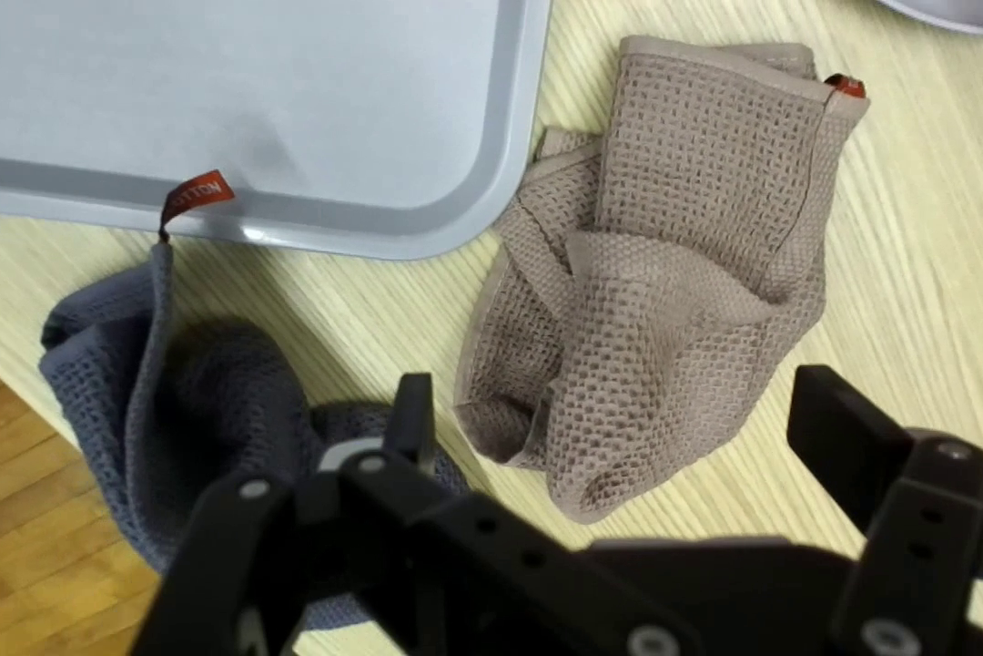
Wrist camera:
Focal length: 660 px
Q: Distance of the crumpled brown waffle-weave towel at pixel [710, 156] from the lens? Roughly is fine.
A: 26 cm
Q: the crumpled brown waffle-weave towel at pixel [710, 156], width
Roughly is fine.
A: 14 cm
Q: Give me the range from the camera to the dark blue-grey towel at pixel [255, 391]. Roughly is fine.
A: 29 cm
Q: Depth of the grey tray from the viewer? Roughly is fine.
A: 28 cm
